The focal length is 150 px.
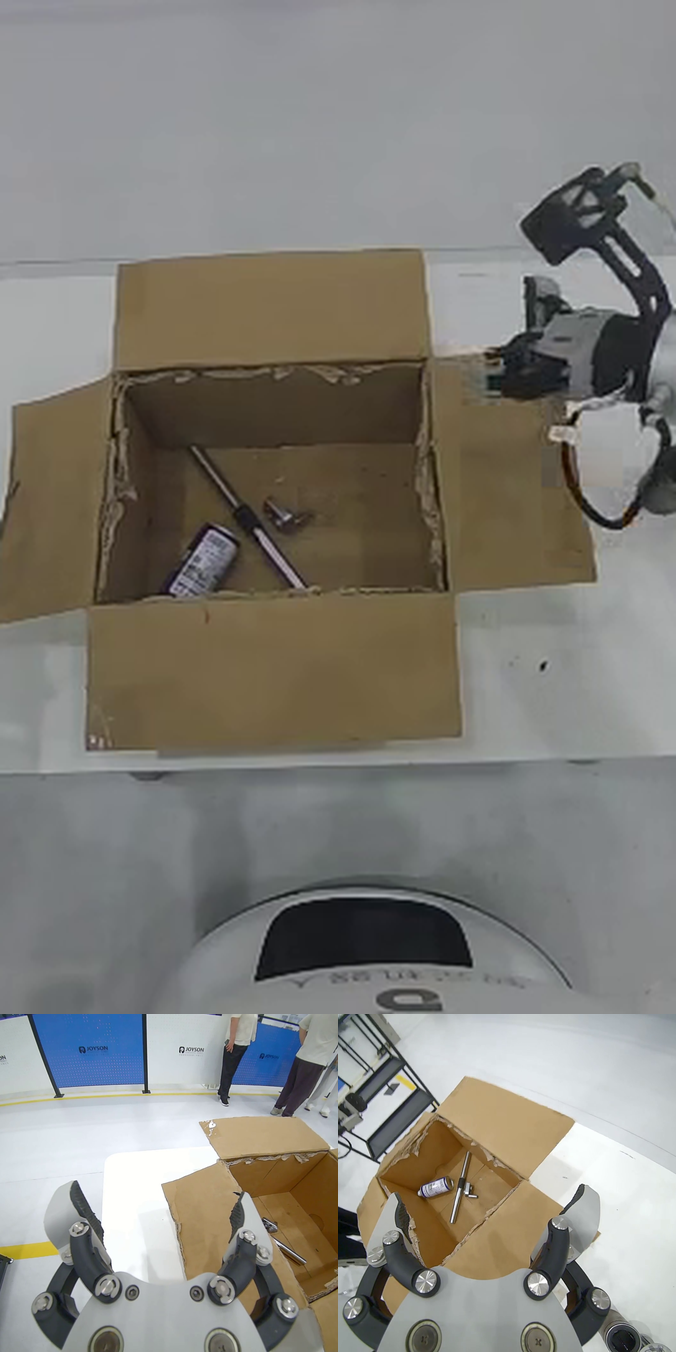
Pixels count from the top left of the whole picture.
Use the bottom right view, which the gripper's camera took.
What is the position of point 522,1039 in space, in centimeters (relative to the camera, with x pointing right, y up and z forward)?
(19.2, 173.3, 177.2)

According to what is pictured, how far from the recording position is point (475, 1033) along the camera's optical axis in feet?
7.013

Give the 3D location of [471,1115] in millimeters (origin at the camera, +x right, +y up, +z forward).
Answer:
(-78, 143, 318)

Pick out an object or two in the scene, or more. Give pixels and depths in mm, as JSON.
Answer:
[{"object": "white desk", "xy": [627, 1168], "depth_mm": 365}, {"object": "dark ringed metal cylinder", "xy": [620, 1336], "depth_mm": 226}]

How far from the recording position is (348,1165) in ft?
5.766

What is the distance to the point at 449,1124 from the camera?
0.353 metres

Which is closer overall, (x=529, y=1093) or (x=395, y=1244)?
(x=395, y=1244)

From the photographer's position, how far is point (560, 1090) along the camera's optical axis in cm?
136.0

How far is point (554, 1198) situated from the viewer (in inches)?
15.13

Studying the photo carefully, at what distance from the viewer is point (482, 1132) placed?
29.4 cm

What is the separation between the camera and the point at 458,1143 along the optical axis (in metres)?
0.478

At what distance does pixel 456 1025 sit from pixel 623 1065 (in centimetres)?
283.5

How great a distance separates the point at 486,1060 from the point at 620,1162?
212.8 centimetres

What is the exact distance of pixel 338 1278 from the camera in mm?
1135

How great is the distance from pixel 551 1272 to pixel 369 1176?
2.199 m

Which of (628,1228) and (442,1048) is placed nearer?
(628,1228)

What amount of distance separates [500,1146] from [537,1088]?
4.776 feet

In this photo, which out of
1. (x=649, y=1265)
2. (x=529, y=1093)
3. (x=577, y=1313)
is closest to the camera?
(x=577, y=1313)
